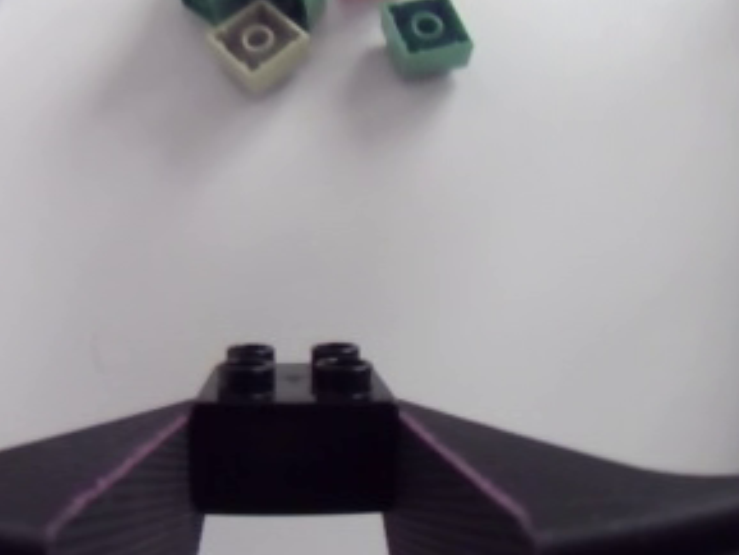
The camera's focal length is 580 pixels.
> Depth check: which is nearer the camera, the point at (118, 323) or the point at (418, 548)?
point at (418, 548)
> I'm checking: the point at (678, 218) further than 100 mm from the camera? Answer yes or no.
yes
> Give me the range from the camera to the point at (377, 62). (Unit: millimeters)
253
